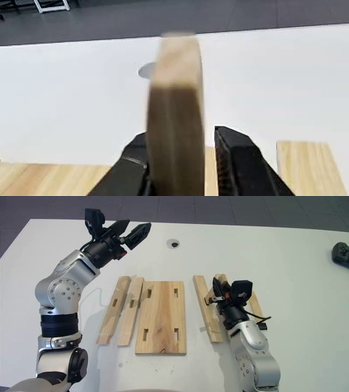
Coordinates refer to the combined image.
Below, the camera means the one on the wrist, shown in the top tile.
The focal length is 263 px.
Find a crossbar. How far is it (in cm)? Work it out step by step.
Pixel: (178, 114)
Edges: (150, 169), (205, 169)
Apparent size = 205 - 150 = 55 px
Real size ≈ 1.4 cm
Depth = focal length × real size / apparent size = 263 × 1.4 / 55 = 6.7 cm
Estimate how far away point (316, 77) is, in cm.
30.3
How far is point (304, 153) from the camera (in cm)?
19.2
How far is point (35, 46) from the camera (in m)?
0.554
